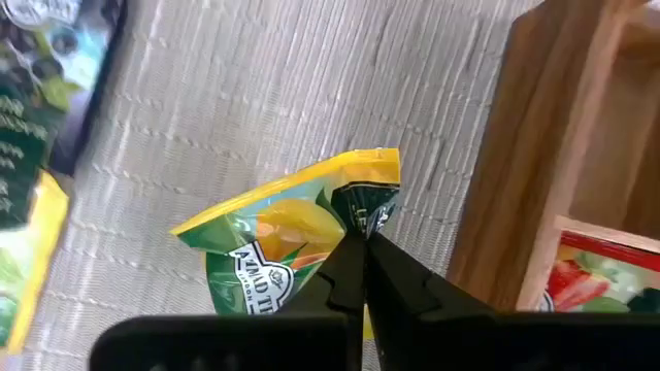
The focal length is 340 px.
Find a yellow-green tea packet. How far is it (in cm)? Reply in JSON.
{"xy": [269, 235], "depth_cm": 11.1}
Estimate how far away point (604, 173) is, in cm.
14.8
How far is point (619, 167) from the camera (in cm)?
14.9
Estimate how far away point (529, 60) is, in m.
0.127
